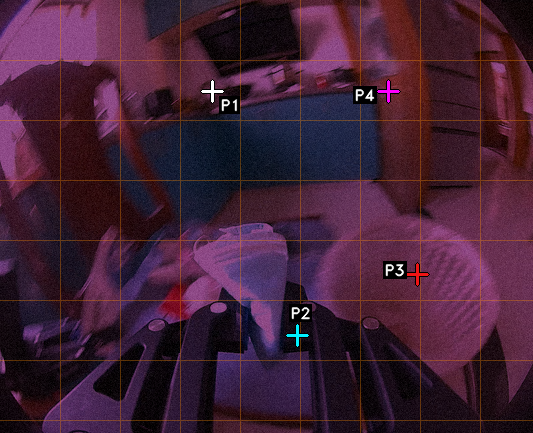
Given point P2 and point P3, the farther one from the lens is point P3.
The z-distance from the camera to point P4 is 36.4 inches.
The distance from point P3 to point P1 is 73.2 inches.
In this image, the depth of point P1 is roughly 59.4 inches.
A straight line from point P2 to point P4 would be 55.5 inches long.
